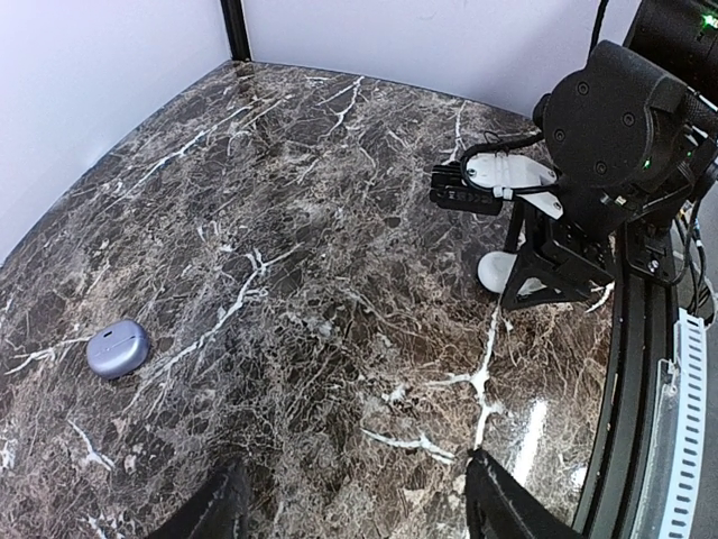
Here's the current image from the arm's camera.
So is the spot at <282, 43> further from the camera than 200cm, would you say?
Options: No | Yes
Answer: No
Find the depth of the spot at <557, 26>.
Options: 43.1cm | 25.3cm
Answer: 43.1cm
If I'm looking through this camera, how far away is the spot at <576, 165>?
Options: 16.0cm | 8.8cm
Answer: 16.0cm
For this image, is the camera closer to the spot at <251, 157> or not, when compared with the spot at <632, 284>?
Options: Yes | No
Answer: No
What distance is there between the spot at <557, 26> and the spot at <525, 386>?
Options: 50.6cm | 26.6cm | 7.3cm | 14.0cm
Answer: 50.6cm
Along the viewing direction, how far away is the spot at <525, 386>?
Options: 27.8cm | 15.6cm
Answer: 27.8cm
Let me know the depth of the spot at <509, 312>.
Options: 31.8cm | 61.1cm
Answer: 31.8cm
